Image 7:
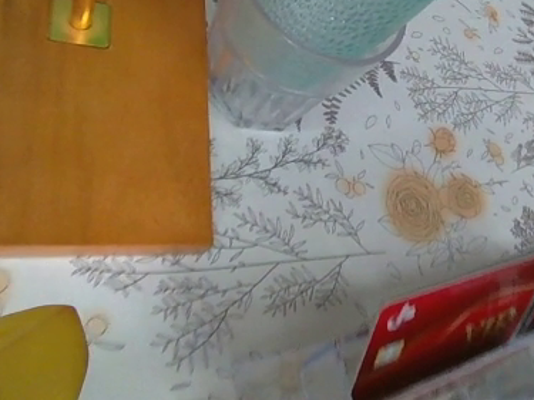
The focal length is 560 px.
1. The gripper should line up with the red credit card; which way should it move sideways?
right
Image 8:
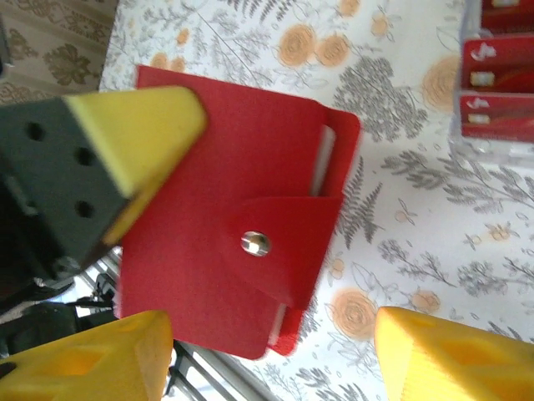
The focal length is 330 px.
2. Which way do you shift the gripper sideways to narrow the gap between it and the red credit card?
right
